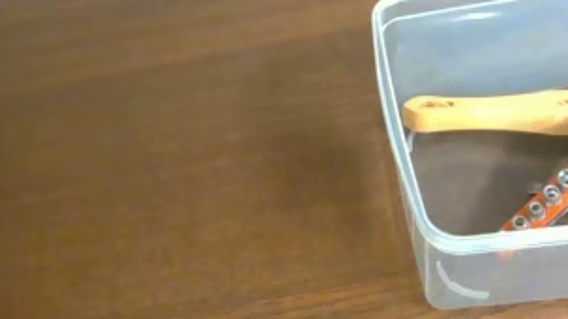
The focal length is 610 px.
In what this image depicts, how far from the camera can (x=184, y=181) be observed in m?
0.450

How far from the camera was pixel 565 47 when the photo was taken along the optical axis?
16.81 inches

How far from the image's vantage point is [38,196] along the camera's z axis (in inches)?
18.11

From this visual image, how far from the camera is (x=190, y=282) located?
0.396 meters

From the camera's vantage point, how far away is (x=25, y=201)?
0.459 metres

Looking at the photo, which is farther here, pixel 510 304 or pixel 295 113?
pixel 295 113

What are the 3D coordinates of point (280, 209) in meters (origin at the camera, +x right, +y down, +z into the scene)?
(-0.003, 0.035, 0.423)

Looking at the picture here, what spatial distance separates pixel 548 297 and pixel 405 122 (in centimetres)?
15.6

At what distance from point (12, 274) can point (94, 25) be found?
264 millimetres

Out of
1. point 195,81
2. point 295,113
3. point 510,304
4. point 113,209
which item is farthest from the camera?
point 195,81

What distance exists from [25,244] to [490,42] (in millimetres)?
353

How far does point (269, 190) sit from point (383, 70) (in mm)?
126

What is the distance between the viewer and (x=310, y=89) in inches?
19.35

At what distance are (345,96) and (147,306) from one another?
0.719ft

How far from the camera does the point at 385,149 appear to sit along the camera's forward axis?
444 millimetres

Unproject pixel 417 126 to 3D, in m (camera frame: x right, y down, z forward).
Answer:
(0.092, -0.022, 0.434)

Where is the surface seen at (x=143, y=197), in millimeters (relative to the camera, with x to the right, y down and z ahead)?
(-104, 29, 445)

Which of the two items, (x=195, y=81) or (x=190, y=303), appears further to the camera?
(x=195, y=81)

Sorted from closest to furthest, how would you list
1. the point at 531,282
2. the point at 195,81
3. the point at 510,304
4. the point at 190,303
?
the point at 531,282
the point at 510,304
the point at 190,303
the point at 195,81

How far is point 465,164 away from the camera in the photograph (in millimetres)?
426

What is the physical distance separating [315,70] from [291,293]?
0.655 feet

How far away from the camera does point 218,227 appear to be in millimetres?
421
